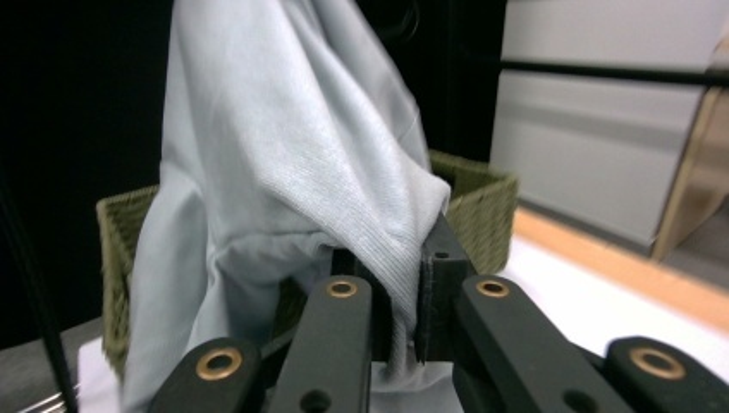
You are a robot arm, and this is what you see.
[request] How do pixel (704,377) and pixel (547,305) compare, which is closer to the camera?
[reply] Looks like pixel (704,377).
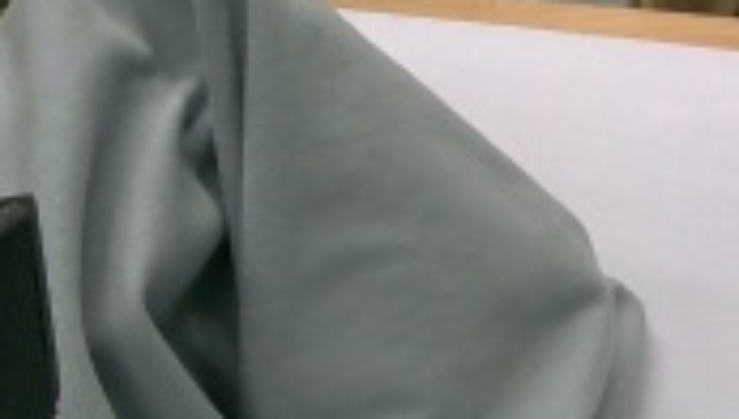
[request] How do pixel (604,228) and pixel (241,79) compare, which is closer to the camera?
[reply] Looks like pixel (241,79).
